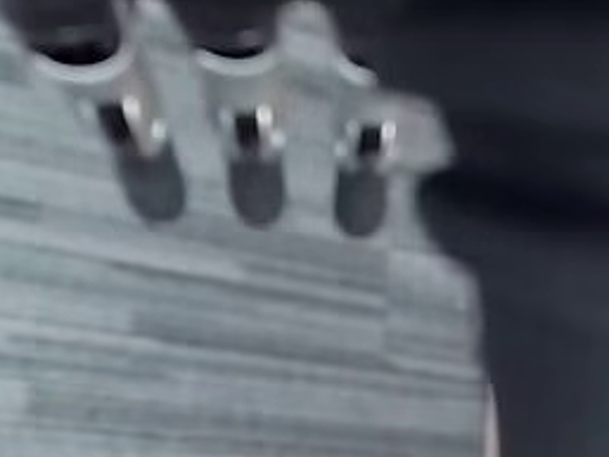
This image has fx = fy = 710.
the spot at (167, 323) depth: 642 mm
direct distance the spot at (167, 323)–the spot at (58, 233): 116 mm
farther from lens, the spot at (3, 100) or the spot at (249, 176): the spot at (3, 100)
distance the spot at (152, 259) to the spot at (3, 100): 178 mm
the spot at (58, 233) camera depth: 638 mm
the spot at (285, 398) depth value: 655 mm
